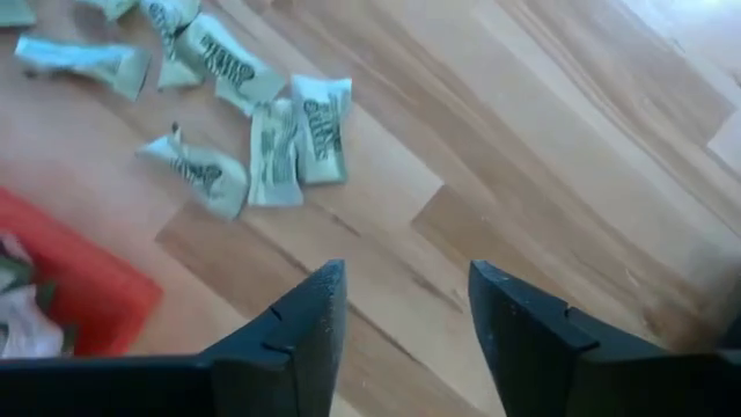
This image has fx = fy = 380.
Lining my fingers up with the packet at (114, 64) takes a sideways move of 150mm left.
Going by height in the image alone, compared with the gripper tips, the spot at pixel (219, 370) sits lower.
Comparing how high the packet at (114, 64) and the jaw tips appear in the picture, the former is higher.
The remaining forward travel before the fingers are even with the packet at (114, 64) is 115mm.
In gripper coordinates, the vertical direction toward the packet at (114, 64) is up.
